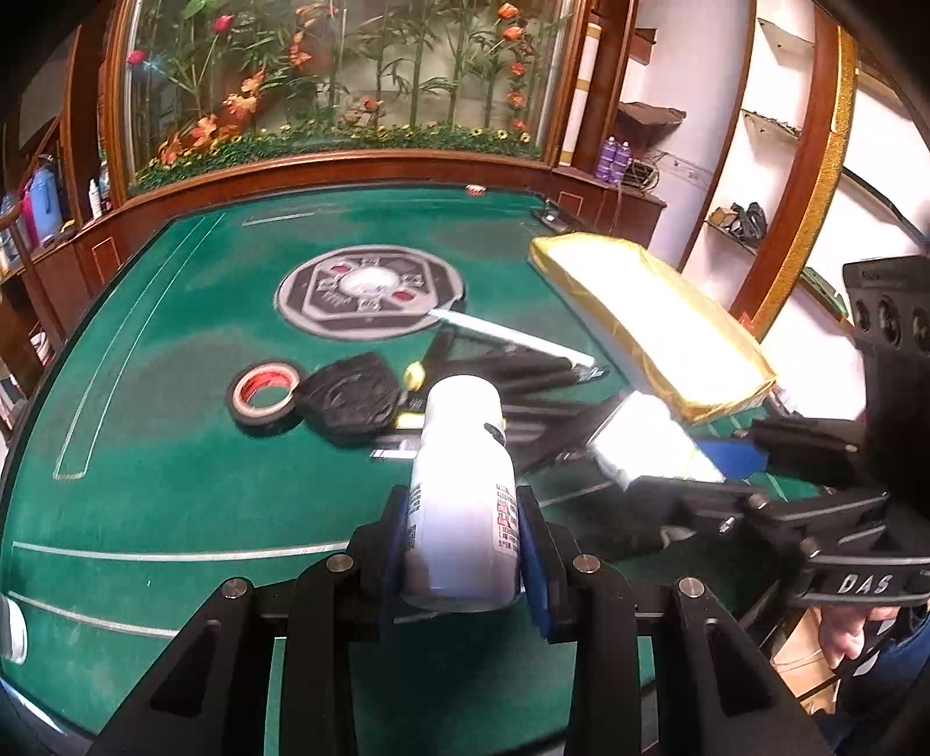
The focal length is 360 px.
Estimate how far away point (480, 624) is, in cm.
15.2
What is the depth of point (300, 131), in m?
0.94
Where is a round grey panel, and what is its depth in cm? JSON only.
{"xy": [369, 288], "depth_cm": 33.7}
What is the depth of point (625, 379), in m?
0.29
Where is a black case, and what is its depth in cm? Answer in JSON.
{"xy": [352, 402], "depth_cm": 19.3}
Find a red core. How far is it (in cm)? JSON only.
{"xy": [265, 396], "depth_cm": 22.9}
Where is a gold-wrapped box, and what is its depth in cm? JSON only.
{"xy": [646, 320], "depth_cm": 34.8}
